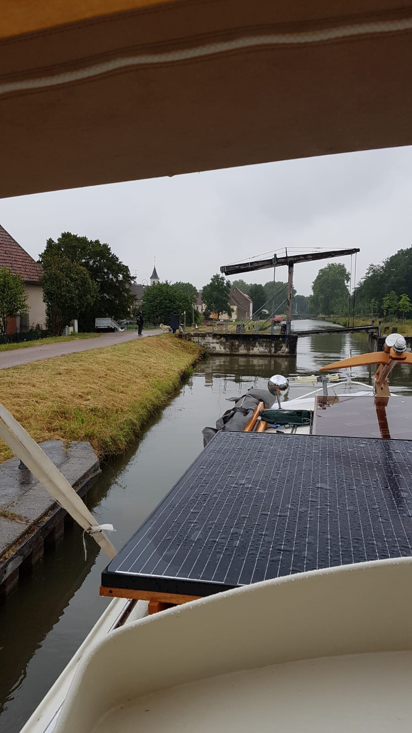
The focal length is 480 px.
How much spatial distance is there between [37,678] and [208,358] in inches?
819

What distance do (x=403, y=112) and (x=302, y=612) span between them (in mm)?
1246

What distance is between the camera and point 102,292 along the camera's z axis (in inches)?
1254

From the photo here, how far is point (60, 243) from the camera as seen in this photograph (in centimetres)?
3095

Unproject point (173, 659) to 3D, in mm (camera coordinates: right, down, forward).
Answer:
(-70, 635, 1030)

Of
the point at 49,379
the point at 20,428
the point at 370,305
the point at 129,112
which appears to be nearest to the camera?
the point at 129,112

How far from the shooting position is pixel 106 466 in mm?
6996

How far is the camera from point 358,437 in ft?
11.3

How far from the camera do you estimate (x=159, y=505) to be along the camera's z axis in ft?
7.70

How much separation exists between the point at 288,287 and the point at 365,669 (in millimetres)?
25464

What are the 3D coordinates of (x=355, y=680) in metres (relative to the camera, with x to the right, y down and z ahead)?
(0.32, 0.67, 1.02)

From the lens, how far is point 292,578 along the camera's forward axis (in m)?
1.02

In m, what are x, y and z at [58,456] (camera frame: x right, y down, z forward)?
(-1.82, 1.12, 5.87)

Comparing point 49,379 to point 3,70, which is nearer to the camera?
point 3,70

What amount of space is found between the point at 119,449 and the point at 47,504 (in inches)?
124

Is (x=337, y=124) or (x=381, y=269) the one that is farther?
(x=381, y=269)

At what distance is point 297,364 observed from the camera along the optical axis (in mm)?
22453

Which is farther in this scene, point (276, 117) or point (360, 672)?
point (276, 117)

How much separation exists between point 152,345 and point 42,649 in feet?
54.2

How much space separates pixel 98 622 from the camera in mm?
2289

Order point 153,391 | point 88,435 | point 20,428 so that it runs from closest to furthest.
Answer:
point 20,428 → point 88,435 → point 153,391

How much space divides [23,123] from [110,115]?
0.24 m

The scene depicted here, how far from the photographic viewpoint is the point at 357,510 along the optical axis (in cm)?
214
